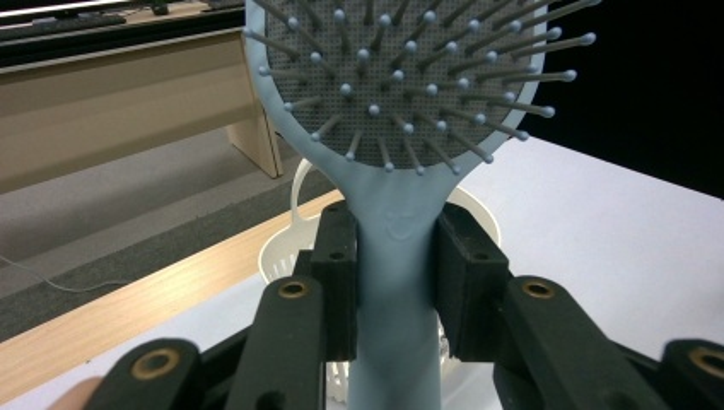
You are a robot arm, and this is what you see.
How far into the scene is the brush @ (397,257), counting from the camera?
9.0 cm
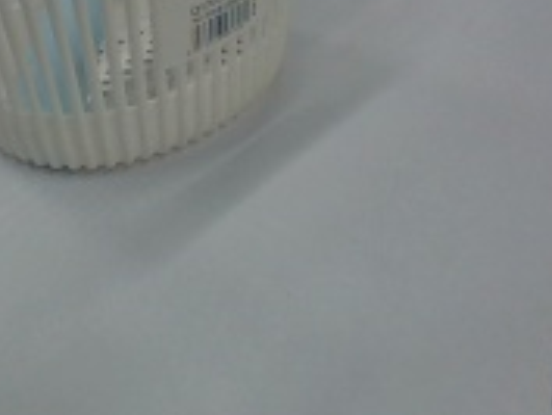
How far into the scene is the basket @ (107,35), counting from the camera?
21.8 cm
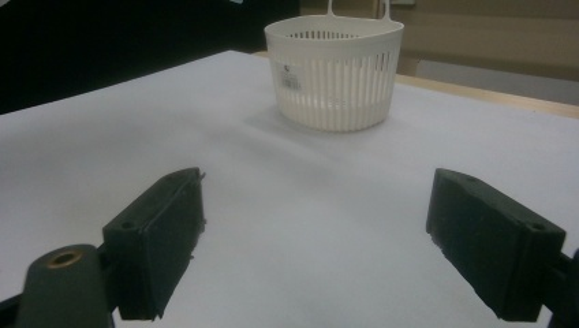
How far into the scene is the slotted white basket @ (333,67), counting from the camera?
29.4 cm
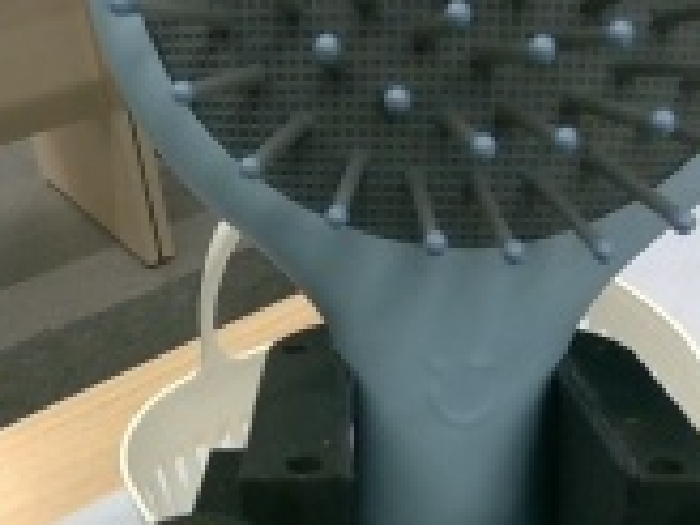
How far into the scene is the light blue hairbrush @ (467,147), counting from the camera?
8.2 cm
